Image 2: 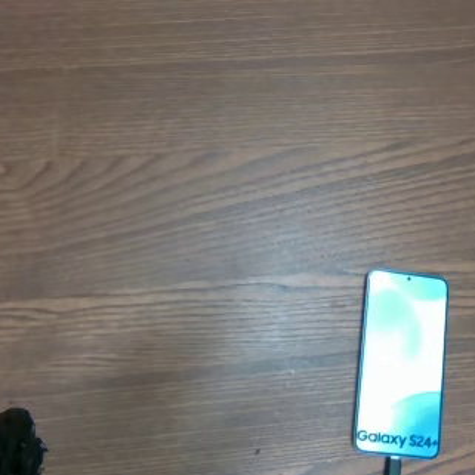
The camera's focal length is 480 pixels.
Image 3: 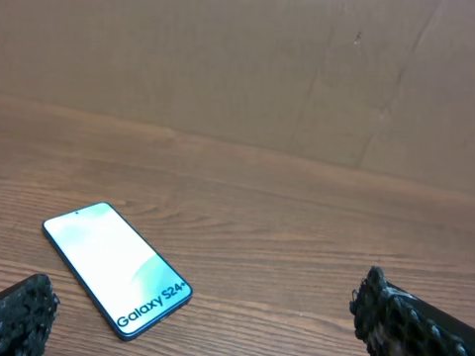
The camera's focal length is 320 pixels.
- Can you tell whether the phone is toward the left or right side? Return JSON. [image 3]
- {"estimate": "left"}
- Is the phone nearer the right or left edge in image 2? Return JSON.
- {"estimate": "right"}
